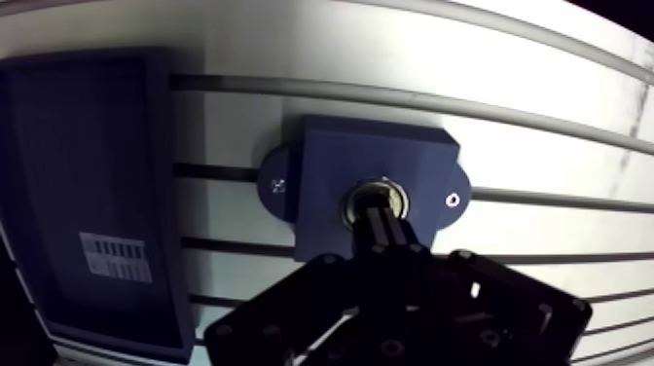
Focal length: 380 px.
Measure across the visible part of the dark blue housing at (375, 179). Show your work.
Real size ≈ 11.0 cm
Opposite edges: (258, 193), (463, 170)
Size in pixels = sqrt((463 - 258)^2 + (193 - 170)^2) = 206 px
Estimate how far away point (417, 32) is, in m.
0.166
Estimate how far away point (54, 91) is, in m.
0.169
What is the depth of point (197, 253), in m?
0.228
